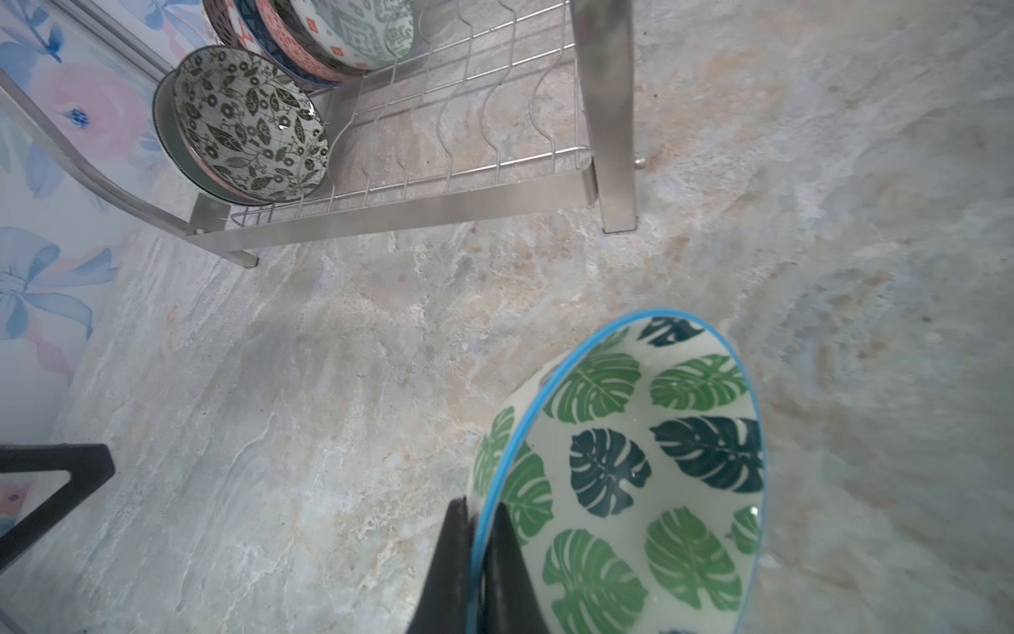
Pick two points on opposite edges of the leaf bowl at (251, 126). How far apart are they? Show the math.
Physical span: about 10.5 cm
Opposite edges: (212, 170), (289, 76)
Apparent span = sqrt((289 - 212)^2 + (170 - 76)^2) = 122 px
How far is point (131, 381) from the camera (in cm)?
42.8
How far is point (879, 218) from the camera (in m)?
0.182
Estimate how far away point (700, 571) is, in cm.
12.6
